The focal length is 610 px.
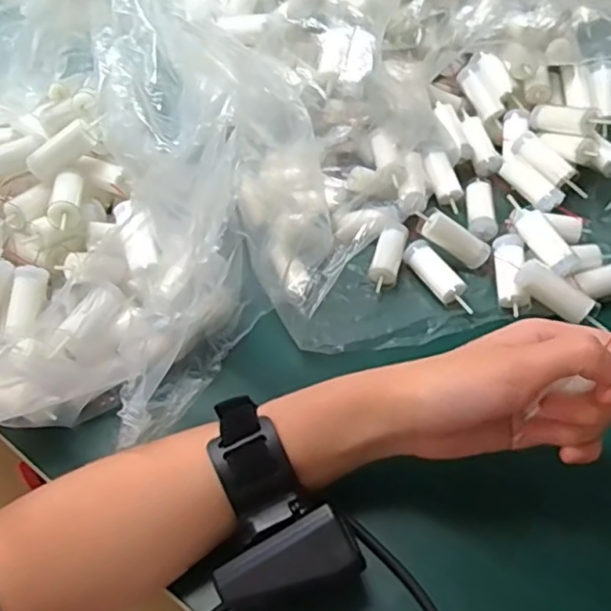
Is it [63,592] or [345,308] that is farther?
[345,308]

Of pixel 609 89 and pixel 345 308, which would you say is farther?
pixel 609 89

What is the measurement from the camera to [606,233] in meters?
0.486

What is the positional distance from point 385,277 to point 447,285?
43 millimetres

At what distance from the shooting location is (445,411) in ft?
0.978

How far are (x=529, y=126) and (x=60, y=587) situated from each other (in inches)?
18.42

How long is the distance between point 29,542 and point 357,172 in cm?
33.4

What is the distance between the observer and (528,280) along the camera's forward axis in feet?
1.355

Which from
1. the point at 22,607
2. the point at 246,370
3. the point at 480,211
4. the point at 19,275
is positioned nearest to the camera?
the point at 22,607

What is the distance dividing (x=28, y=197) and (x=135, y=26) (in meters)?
0.140

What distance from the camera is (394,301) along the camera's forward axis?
446 mm

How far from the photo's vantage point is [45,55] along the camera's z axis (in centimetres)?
47.6

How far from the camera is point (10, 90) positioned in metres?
0.457

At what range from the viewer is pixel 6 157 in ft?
1.331

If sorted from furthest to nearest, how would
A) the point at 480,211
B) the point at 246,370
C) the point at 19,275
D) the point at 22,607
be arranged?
the point at 480,211 → the point at 246,370 → the point at 19,275 → the point at 22,607

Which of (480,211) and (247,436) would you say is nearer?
(247,436)

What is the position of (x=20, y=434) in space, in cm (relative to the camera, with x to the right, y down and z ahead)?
(-18.4, 8.3, 38.0)

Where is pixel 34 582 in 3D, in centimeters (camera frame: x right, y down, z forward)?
(-12.9, 13.1, 28.3)

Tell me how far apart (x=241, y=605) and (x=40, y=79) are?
1.391 feet

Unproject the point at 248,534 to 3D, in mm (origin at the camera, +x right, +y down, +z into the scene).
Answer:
(-29, 115, 307)

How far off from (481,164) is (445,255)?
10.6 cm

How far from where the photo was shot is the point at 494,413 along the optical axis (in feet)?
0.964

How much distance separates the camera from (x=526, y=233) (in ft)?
1.420
